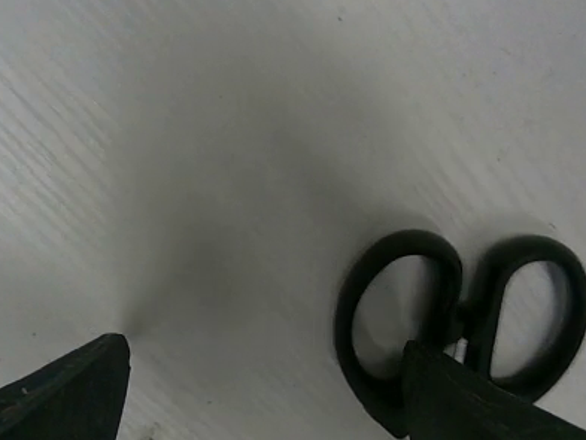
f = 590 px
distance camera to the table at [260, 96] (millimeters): 129
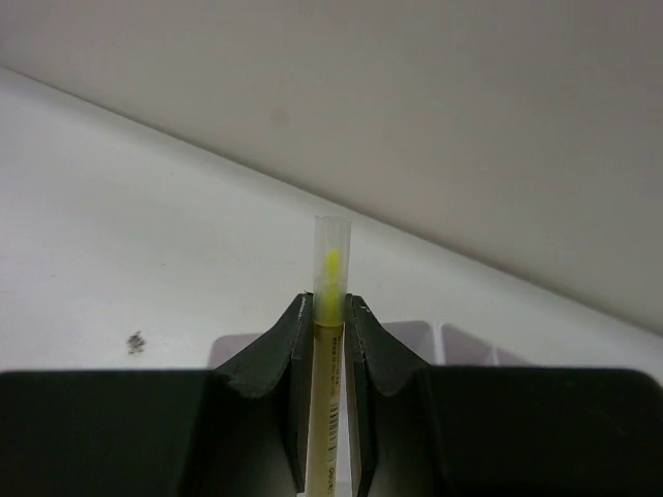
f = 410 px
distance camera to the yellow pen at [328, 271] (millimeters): 143
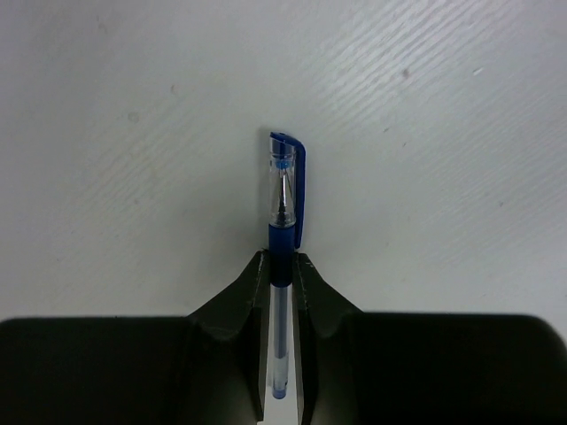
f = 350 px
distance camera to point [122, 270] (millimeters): 146
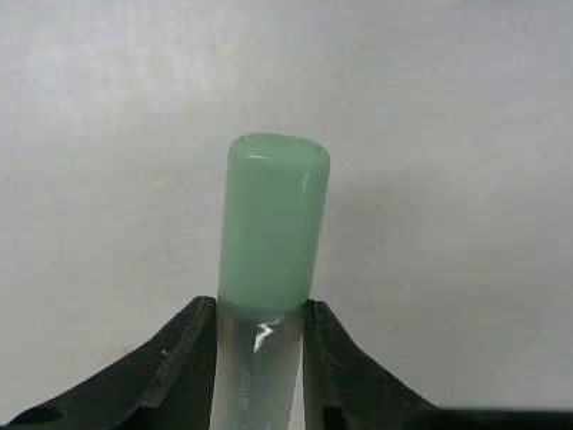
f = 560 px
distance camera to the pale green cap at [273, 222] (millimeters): 139
